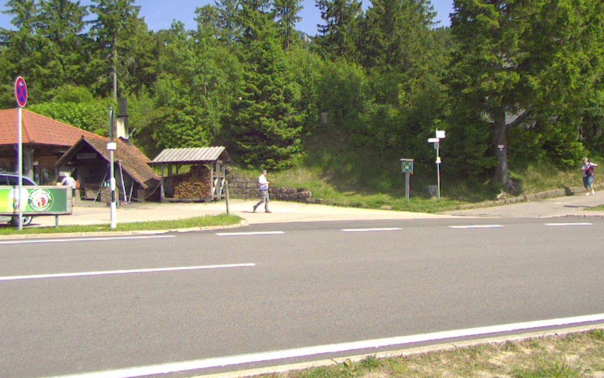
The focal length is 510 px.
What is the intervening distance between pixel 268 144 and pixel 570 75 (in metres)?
15.2

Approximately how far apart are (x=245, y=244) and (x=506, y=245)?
4.62 m

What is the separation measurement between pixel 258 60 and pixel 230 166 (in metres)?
6.51

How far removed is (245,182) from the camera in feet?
95.4

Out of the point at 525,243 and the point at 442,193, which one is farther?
the point at 442,193

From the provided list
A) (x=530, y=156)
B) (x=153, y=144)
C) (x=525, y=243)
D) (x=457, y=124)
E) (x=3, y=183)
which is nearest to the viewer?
(x=525, y=243)

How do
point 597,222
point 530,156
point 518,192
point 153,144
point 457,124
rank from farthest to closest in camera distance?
point 153,144
point 457,124
point 530,156
point 518,192
point 597,222

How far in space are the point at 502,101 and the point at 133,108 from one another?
26251 mm

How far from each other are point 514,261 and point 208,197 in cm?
2071

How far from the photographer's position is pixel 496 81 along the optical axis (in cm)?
2180

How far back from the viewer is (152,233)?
10176 mm

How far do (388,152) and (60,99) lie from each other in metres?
28.6

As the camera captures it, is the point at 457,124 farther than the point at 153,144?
No

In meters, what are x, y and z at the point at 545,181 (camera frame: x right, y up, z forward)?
(11.67, 0.38, 25.25)

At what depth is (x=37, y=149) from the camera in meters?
28.1

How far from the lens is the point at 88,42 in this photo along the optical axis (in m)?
59.1

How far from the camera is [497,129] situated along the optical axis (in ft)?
81.2

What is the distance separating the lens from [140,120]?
3751cm

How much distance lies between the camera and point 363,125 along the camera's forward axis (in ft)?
98.3

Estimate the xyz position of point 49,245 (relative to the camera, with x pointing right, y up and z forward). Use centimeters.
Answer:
(-425, -92, 836)

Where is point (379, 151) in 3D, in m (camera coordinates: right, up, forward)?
(4.30, 2.04, 28.82)

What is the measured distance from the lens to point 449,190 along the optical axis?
961 inches

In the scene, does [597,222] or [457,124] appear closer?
[597,222]
